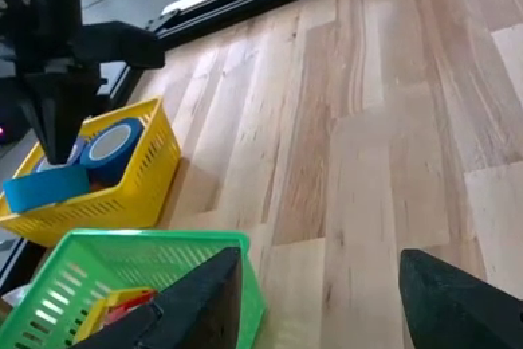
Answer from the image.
(1) In gripper-forward terms, how far away is the green basket at (101, 262) from the tips?
Solution: around 176 mm
(2) How far does the yellow basket at (125, 206) lie from the point of view of this shot?
Solution: around 337 mm
(3) left or right for the yellow basket at (125, 206)
Solution: left
(4) What's the left-right separation from the fingertips to the green basket at (101, 262)?
Solution: left 141 mm
